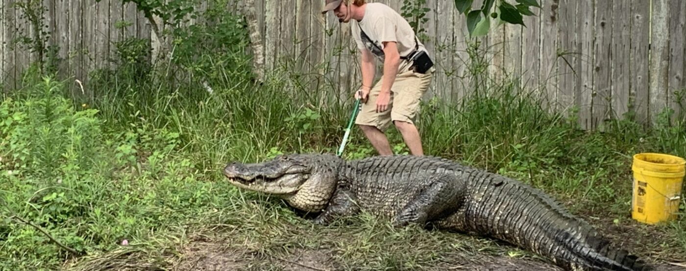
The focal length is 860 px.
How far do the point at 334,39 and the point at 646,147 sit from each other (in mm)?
3001

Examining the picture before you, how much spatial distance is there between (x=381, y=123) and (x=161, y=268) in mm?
2409

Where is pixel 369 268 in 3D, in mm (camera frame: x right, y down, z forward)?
(138, 685, 4430)

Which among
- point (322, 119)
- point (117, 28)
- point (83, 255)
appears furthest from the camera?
point (117, 28)

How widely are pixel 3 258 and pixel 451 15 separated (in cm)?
465

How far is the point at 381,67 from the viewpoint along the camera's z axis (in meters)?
8.02

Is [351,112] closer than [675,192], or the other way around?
[675,192]

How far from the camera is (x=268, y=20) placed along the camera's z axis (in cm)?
840

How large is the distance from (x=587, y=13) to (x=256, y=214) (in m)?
3.98

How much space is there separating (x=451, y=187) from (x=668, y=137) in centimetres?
271

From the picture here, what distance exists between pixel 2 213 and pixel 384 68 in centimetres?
273

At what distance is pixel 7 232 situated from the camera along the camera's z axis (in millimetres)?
4914

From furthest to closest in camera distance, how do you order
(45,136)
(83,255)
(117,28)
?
(117,28) → (45,136) → (83,255)

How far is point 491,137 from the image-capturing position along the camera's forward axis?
22.5 ft

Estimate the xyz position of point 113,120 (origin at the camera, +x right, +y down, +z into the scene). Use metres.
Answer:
(-2.01, -0.14, 7.50)

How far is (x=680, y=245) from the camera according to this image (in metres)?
5.05

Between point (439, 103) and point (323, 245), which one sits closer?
point (323, 245)

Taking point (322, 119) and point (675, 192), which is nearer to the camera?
point (675, 192)

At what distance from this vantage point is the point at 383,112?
643 cm

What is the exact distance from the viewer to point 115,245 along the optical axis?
4773 millimetres

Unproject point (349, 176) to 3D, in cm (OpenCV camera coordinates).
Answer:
(4, 26, 530)

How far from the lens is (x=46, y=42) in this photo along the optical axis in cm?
919

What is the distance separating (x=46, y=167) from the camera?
18.3ft
